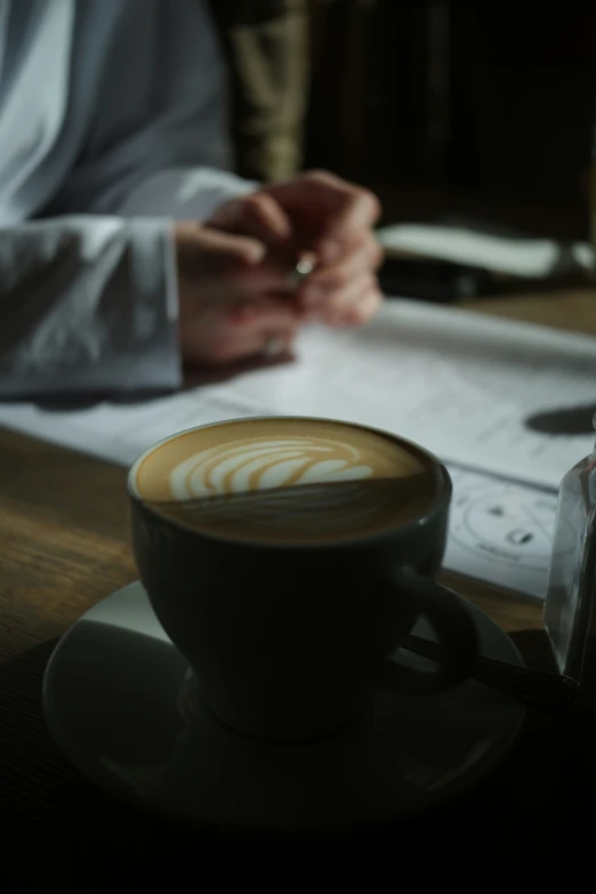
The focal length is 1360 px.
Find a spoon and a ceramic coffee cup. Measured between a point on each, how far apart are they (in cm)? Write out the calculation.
Spoon: at (508, 677), depth ≈ 42.8 cm
Ceramic coffee cup: at (296, 568), depth ≈ 38.7 cm
Difference across the image ≈ 7.7 cm
Depth difference = 42.8 - 38.7 = 4.1 cm
Straight-line distance = √(difference across the image² + depth difference²) = √(7.7² + 4.1²) = 8.7 cm
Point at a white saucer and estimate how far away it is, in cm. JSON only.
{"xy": [249, 774], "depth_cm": 40.2}
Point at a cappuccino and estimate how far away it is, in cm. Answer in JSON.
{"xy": [288, 481], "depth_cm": 43.2}
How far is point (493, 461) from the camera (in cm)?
64.6
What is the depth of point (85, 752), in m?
0.404
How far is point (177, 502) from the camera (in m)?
0.416
